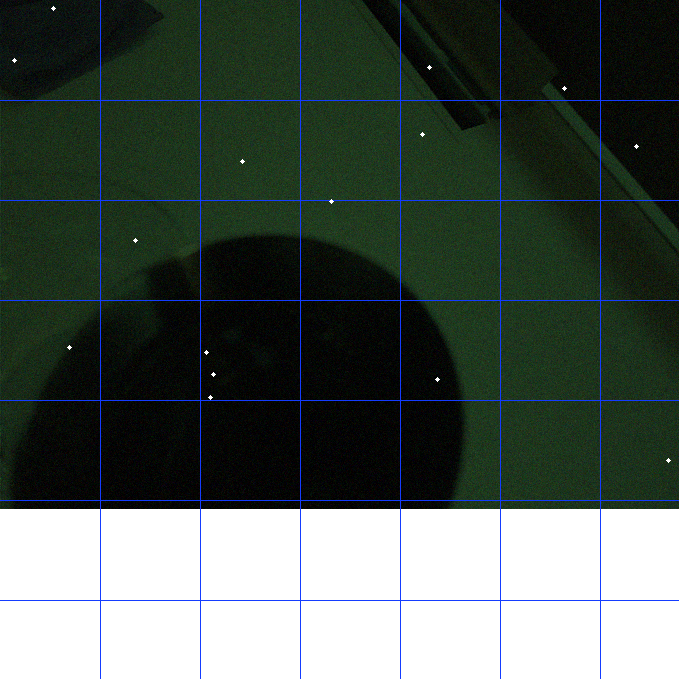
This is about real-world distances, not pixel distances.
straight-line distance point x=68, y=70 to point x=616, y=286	47.9 centimetres.
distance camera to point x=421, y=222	39.8 centimetres.
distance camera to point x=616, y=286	43.1 centimetres.
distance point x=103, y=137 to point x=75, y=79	5.7 centimetres.
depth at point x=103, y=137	34.4 centimetres.
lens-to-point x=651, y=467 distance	35.3 centimetres.
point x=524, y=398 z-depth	34.8 centimetres.
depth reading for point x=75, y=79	36.0 centimetres.
